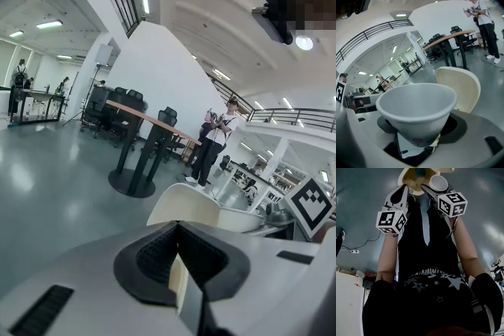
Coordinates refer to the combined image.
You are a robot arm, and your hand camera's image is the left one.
Question: Camera distance of the lid @ (186,205)? Measure in cm. Round it. Just the number.
Answer: 30

Question: Camera distance of the spot at (161,87)? Measure in cm. Round it. Just the number.
Answer: 267

Question: Camera distance of the spot at (137,77)? Measure in cm. Round it. Just the number.
Answer: 254

